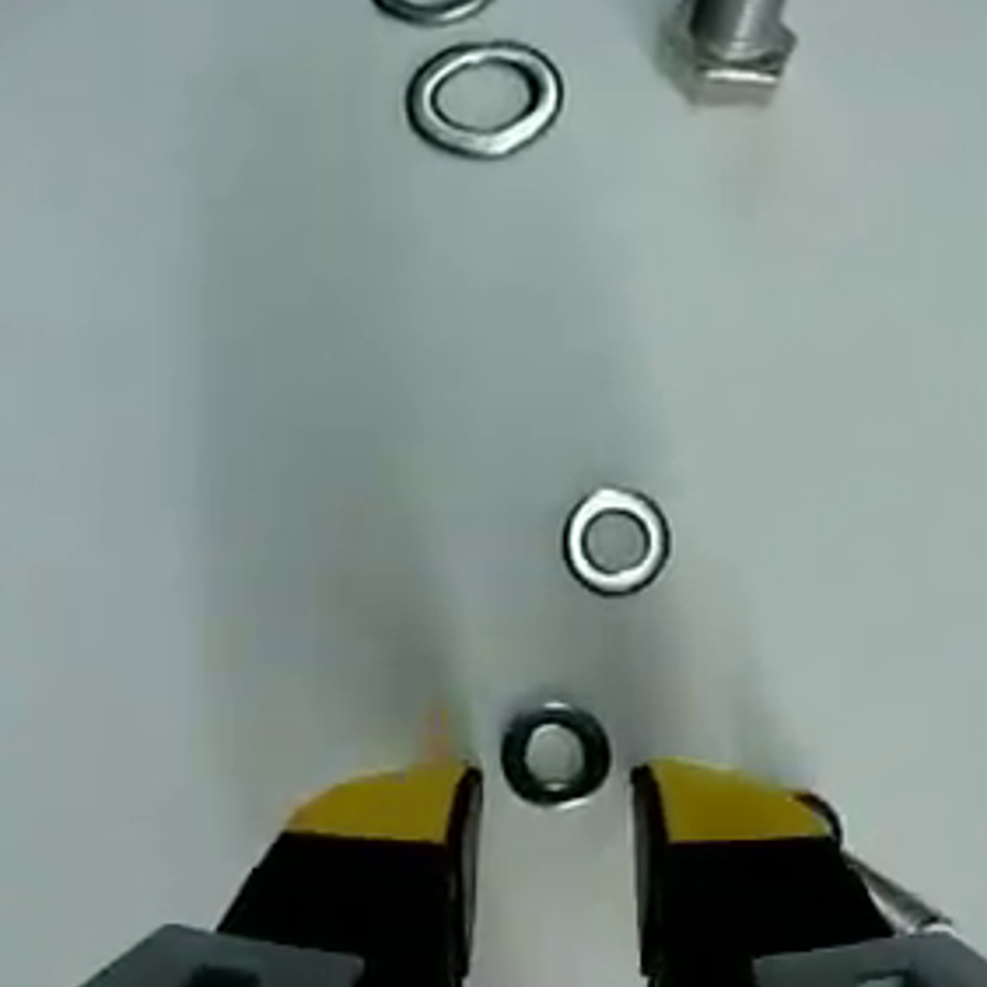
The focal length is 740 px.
The real-world width of the small washer @ 610,502 is close to 1.9 cm.
Looking through the camera, the small washer @ 610,502 is about 13.5 cm away.
